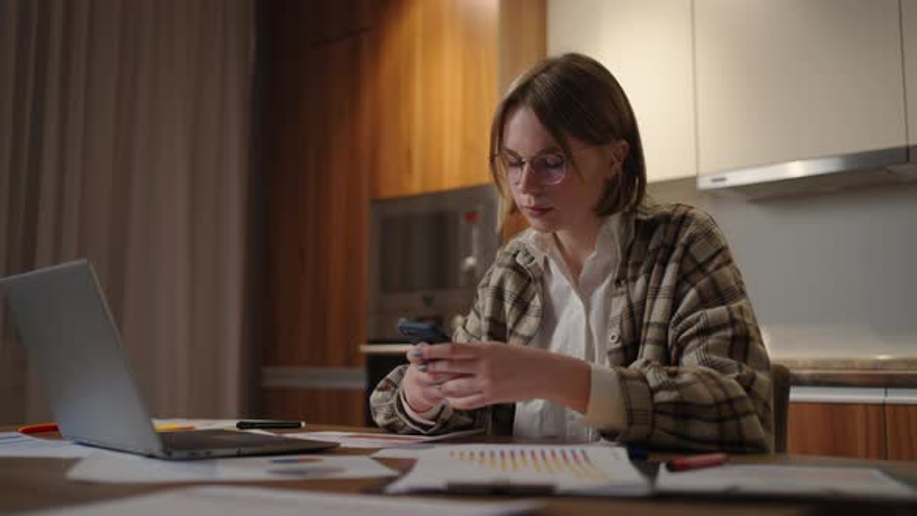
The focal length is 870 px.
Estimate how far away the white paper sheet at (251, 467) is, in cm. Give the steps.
Edge pixels: (74, 465), (395, 472)
True size across the view ≈ 30.3 cm
Size in pixels = √((395 − 74)² + (472 − 465)²) = 321 px
Depth = focal length × true size ÷ size in pixels = 870 × 30.3 ÷ 321 = 82.1 cm
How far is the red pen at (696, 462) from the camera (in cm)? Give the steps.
Edge pixels: (665, 465), (727, 459)
True size across the view ≈ 5.5 cm
Size in pixels = √((727 − 665)² + (465 − 459)²) = 62 px
Depth = focal length × true size ÷ size in pixels = 870 × 5.5 ÷ 62 = 77.2 cm
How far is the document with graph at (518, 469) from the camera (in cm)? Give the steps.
Edge pixels: (389, 484), (650, 487)
True size across the view ≈ 22.2 cm
Size in pixels = √((650 − 389)² + (487 − 484)²) = 261 px
Depth = focal length × true size ÷ size in pixels = 870 × 22.2 ÷ 261 = 74.0 cm
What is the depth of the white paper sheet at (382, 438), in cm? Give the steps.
Edge pixels: (285, 435), (481, 431)
True size across the view ≈ 26.5 cm
Size in pixels = √((481 − 285)² + (435 − 431)²) = 196 px
Depth = focal length × true size ÷ size in pixels = 870 × 26.5 ÷ 196 = 117.6 cm
